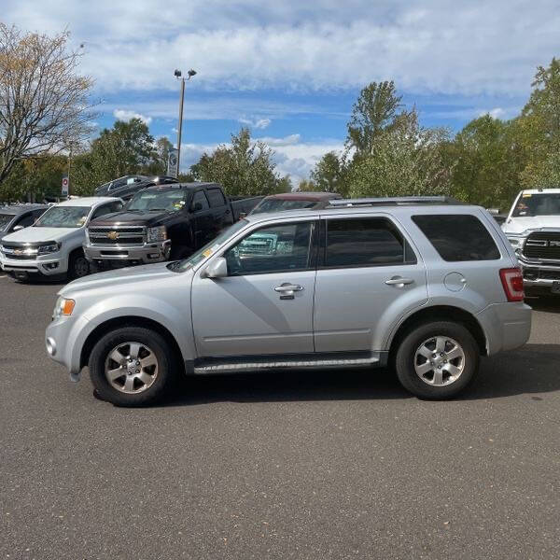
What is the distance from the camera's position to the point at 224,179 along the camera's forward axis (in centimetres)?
2756

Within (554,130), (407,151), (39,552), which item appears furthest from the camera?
(554,130)

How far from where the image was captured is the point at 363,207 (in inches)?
223

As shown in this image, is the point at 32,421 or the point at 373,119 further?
the point at 373,119

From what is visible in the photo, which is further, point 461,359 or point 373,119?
point 373,119

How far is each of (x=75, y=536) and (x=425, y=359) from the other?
10.6ft

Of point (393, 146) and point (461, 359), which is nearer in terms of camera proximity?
point (461, 359)

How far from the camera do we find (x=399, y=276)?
533cm

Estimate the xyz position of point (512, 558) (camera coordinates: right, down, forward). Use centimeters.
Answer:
(115, 138, 304)

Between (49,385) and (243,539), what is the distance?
3375 mm

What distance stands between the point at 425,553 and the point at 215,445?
5.97 ft

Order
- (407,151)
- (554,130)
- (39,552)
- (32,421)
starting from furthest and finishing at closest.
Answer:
(554,130) → (407,151) → (32,421) → (39,552)

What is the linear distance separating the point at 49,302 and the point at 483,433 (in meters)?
8.34

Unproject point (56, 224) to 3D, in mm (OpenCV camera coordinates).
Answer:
(-5114, -1271, 14062)

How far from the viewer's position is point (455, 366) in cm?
535

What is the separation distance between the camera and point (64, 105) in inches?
839

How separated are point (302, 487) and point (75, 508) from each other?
1.35 meters

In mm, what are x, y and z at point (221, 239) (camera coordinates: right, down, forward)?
(-532, -370, 5605)

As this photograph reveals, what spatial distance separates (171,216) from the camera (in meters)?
13.0

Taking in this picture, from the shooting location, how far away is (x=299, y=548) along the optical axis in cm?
314

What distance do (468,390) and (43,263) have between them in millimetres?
9833

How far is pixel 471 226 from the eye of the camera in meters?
5.55

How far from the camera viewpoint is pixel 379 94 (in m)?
48.6
